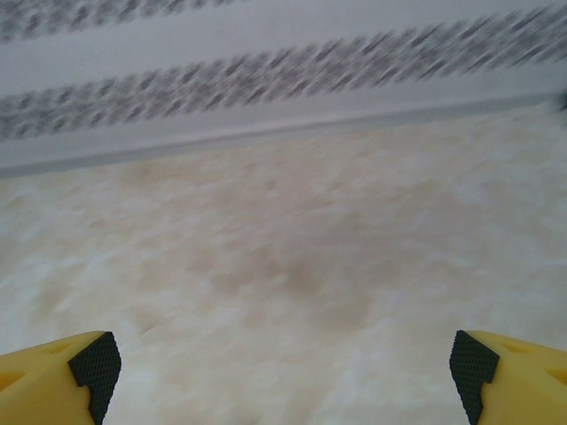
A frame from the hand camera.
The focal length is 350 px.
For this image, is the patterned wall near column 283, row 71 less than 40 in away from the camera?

Yes

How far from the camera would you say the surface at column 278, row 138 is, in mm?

495 mm

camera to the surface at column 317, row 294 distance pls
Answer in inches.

13.5 in

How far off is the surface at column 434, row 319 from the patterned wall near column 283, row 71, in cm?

34.5 cm

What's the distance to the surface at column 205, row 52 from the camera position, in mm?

432 mm

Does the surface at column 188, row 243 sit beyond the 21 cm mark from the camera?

Yes

